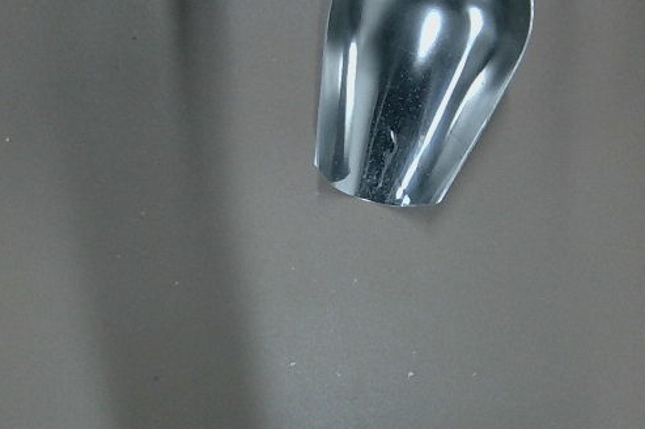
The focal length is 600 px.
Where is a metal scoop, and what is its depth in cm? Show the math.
Pixel: (424, 96)
Opposite edges: (331, 5), (516, 66)
Size in pixels = sqrt((516 - 331)^2 + (66 - 5)^2) = 195 px
Physical size ≈ 9.7 cm
Distance = focal length * physical size / size in pixels = 600 * 9.7 / 195 = 29.8 cm
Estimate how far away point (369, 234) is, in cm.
34.0
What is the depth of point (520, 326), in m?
0.344
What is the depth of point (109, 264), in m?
0.344
